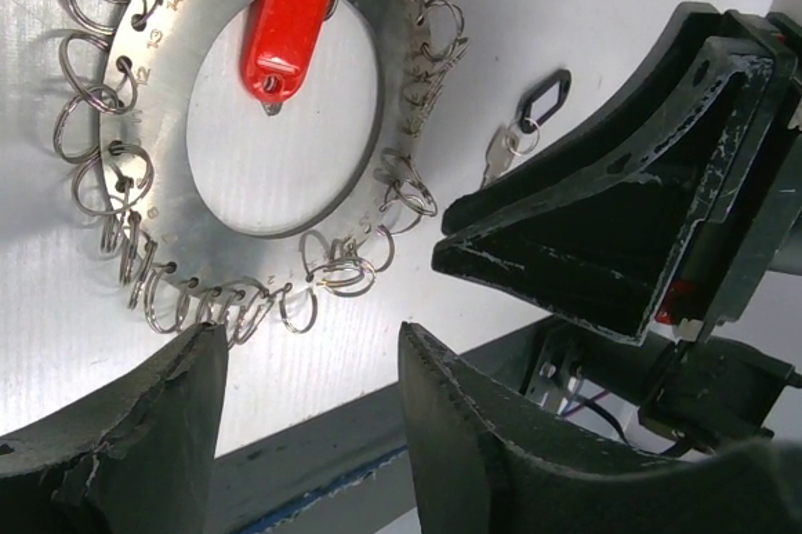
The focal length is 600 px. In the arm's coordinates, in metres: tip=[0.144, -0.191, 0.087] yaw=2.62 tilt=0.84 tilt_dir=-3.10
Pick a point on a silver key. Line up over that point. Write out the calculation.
Silver key: pixel (504, 145)
Spot straight below the gripper: (162, 248)
Error right in the image ≈ 0.192 m
Error up in the image ≈ -0.001 m
Image right, in the arm's axes = (cos(yaw), sin(yaw)) = (cos(2.62), sin(2.62)) = (-0.867, 0.498)
Image up, in the arm's axes = (-sin(yaw), cos(yaw)) = (-0.498, -0.867)
Move = error right * image right + error up * image up = 0.192 * (-0.867, 0.498) + (-0.001) * (-0.498, -0.867) = (-0.166, 0.096) m
New position = tip + move = (0.144, -0.191) + (-0.166, 0.096) = (-0.022, -0.095) m
Length of the move = sqrt((-0.166)^2 + 0.096^2) = 0.192 m
Already lined up (within 0.02 m)? 0.192 >= 0.02, so no
